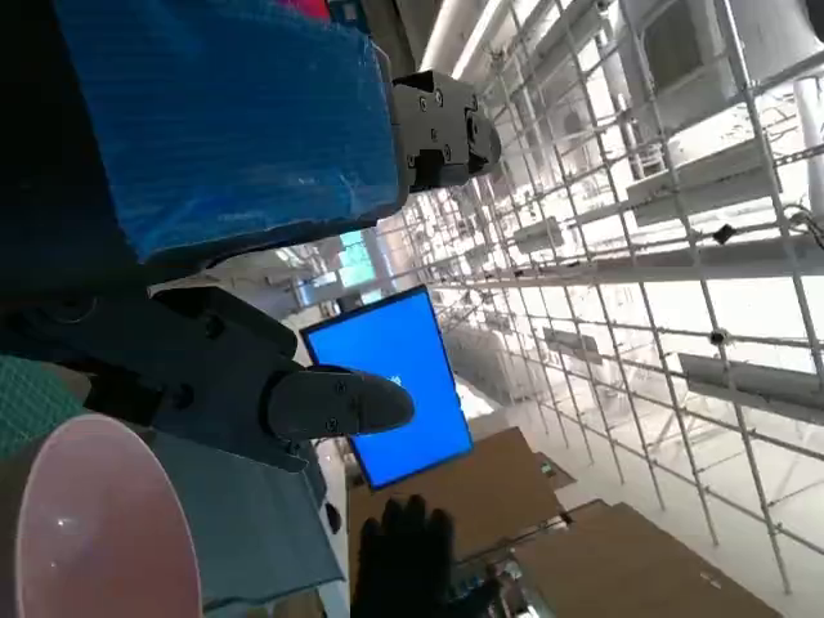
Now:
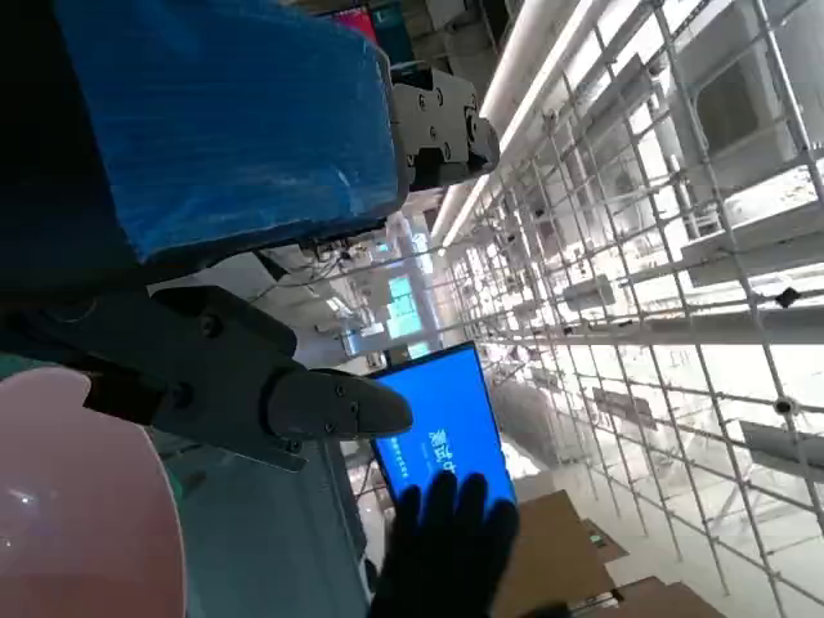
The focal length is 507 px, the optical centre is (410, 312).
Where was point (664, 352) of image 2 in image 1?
[610, 291]
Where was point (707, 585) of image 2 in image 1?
[646, 503]
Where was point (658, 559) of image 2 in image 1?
[603, 483]
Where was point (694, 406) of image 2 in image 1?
[637, 341]
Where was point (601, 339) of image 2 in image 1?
[551, 280]
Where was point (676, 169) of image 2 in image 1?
[623, 108]
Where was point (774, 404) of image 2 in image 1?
[709, 336]
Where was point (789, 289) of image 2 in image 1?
[726, 225]
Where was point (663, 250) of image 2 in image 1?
[610, 190]
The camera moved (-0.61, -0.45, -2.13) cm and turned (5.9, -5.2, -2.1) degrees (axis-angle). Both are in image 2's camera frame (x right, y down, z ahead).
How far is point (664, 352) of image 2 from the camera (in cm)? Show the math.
Match in image 1: (610, 291)
Lens distortion: small
Corrected for the turn = (610, 291) rotated by (-5.9, 5.2, 2.1) degrees = (665, 352)
Parallax in x = 665 − 664 = 1 px, too small to triangulate
Estimated depth ≈ 396.5 cm
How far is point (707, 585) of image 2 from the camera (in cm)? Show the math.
Match in image 1: (646, 503)
Lens distortion: small
Corrected for the turn = (646, 503) rotated by (-5.9, 5.2, 2.1) degrees = (709, 587)
Parallax in x = 709 − 707 = 2 px, too small to triangulate
Estimated depth ≈ 379.5 cm
